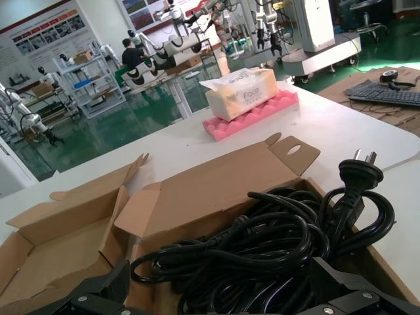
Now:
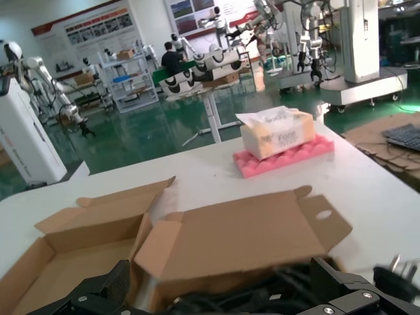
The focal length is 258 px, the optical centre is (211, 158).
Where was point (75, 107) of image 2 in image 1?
[37, 116]
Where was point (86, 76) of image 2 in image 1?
[45, 86]
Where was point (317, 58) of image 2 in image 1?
[275, 31]
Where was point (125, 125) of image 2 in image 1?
[95, 130]
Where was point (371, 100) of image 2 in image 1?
[331, 67]
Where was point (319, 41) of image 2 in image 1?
[274, 14]
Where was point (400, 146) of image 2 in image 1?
[362, 100]
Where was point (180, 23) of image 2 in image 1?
[135, 19]
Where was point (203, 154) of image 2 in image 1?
[174, 130]
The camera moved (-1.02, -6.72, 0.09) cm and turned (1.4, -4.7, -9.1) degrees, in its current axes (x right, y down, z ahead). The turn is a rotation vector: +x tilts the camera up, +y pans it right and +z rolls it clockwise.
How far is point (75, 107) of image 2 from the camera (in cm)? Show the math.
In image 1: (37, 116)
Lens distortion: small
With the camera's turn undone = (37, 116) rotated by (-1.4, 4.7, 9.1) degrees = (75, 100)
Shift in y = 100 - 107 = -7 px, too small to triangulate
Depth: about 249.7 cm
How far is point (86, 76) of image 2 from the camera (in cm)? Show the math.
In image 1: (45, 86)
Lens distortion: small
With the camera's turn undone = (45, 86) rotated by (-1.4, 4.7, 9.1) degrees = (86, 73)
Shift in y = 73 - 76 = -3 px, too small to triangulate
Depth: about 557.7 cm
